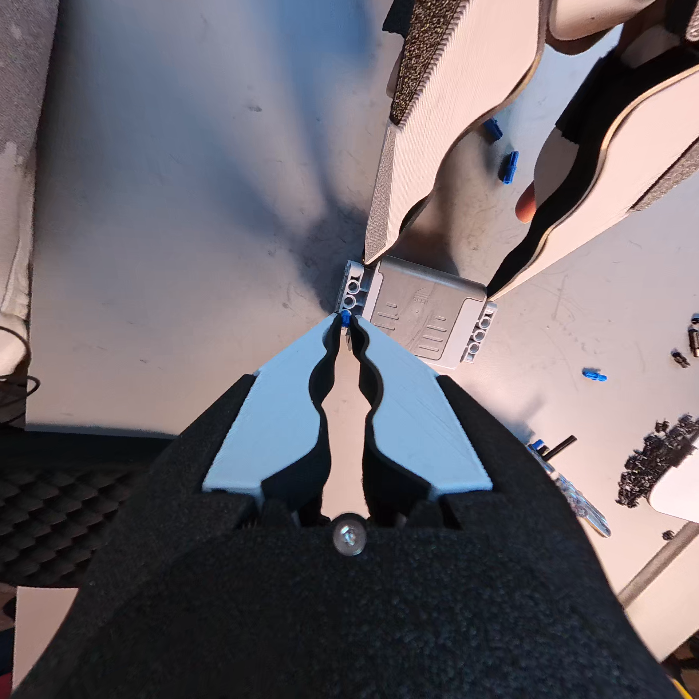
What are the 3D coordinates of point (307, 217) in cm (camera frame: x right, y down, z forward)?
(-2.4, -7.5, 16.6)

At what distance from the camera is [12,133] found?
12.3 cm

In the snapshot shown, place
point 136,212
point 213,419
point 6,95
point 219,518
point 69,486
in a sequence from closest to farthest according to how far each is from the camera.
point 219,518, point 213,419, point 6,95, point 136,212, point 69,486

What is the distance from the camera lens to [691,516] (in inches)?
11.54

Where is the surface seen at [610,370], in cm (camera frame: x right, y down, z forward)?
(20.0, 1.6, 22.5)

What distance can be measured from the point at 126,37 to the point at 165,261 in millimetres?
96

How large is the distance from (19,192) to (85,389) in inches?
4.36

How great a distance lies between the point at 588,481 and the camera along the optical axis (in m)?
0.266

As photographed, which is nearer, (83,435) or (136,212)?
(136,212)

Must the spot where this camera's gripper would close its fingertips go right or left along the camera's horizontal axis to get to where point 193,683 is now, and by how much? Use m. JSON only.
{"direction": "left", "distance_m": 0.020}

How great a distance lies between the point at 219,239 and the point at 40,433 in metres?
0.174

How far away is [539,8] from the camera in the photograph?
0.234 ft

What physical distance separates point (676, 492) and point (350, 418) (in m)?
0.327

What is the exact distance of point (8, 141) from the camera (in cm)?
12.2

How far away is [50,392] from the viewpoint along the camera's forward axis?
0.183 metres

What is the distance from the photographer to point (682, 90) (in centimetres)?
8.1

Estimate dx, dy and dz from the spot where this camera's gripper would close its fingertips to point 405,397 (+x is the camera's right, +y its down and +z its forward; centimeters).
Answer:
(1.7, 2.9, -6.5)

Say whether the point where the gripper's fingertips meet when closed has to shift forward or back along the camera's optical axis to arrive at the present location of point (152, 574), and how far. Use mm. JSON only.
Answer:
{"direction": "back", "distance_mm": 102}

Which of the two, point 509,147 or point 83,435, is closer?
point 509,147

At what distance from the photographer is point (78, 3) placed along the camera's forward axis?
12.6 cm

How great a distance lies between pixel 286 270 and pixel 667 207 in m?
0.243

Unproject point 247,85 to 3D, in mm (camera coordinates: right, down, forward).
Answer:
(-50, -128, 142)

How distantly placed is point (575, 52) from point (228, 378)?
0.735ft

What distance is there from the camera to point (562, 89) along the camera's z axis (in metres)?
0.157

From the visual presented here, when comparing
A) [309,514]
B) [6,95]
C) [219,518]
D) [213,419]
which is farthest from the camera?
[309,514]

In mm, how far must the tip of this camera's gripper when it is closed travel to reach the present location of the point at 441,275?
55

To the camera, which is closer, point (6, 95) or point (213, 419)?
point (213, 419)
